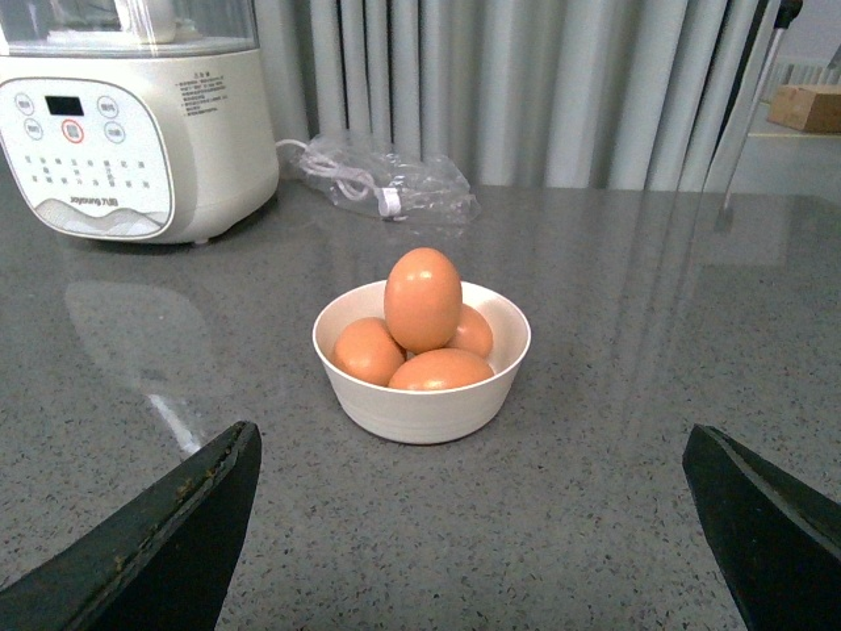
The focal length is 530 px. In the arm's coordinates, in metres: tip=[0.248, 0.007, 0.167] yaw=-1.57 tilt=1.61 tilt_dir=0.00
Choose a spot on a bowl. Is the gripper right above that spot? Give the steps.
Bowl: at (396, 414)
Going straight down, the gripper lands: below the picture
Gap right in the picture ≈ -0.022 m
Gap up in the picture ≈ 0.123 m
Picture right, in the arm's axes = (cos(yaw), sin(yaw)) = (cos(-1.57), sin(-1.57)) = (0.001, -1.000)
Picture up, in the arm's axes = (-sin(yaw), cos(yaw)) = (1.000, 0.001)
Move = gap right * picture right + gap up * picture up = -0.022 * (0.001, -1.000) + 0.123 * (1.000, 0.001) = (0.123, 0.022) m
Target = tip + move = (0.248, 0.007) + (0.123, 0.022) = (0.371, 0.029) m
Distance to move = sqrt(0.123^2 + 0.022^2) = 0.125 m
Lined up (within 0.02 m)? 0.125 >= 0.02, so no
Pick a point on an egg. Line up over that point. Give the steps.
Egg: at (422, 301)
Going straight down, the gripper lands: below the picture
Gap right in the picture ≈ -0.009 m
Gap up in the picture ≈ 0.160 m
Picture right, in the arm's axes = (cos(yaw), sin(yaw)) = (cos(-1.57), sin(-1.57)) = (0.001, -1.000)
Picture up, in the arm's axes = (-sin(yaw), cos(yaw)) = (1.000, 0.001)
Move = gap right * picture right + gap up * picture up = -0.009 * (0.001, -1.000) + 0.160 * (1.000, 0.001) = (0.160, 0.009) m
Target = tip + move = (0.248, 0.007) + (0.160, 0.009) = (0.408, 0.016) m
Distance to move = sqrt(0.160^2 + 0.009^2) = 0.160 m
Lined up before the move (within 0.02 m)? 0.160 >= 0.02, so no
